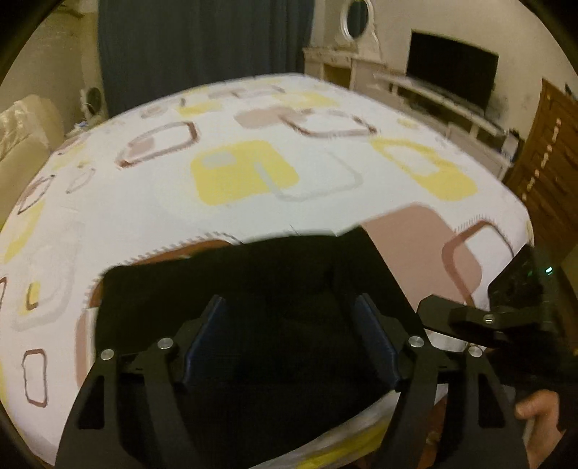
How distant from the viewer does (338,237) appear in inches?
9.35

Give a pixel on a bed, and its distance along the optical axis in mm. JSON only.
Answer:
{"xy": [253, 108], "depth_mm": 663}

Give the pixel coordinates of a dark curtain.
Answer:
[202,43]

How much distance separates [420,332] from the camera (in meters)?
0.176

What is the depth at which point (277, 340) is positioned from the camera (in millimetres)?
185

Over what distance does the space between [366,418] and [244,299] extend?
0.542ft

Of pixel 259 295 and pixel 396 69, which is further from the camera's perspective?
pixel 396 69

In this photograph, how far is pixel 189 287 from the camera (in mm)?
198

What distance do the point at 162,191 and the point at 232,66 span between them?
2.772 meters

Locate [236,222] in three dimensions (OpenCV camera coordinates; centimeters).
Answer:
(-7.6, -2.7, 30.0)

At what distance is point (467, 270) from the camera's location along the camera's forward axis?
247mm

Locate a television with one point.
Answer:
(452,72)

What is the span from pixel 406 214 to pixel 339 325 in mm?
224

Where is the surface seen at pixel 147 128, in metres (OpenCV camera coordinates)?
(-0.541, -0.430, 0.624)

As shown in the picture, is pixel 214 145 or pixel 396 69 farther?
pixel 396 69

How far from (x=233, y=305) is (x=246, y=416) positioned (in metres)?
0.105

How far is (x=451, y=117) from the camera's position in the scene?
3.841 feet

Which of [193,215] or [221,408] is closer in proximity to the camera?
[221,408]

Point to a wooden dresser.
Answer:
(542, 173)

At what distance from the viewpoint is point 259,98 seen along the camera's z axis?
774 mm

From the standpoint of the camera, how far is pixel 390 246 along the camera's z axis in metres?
0.277
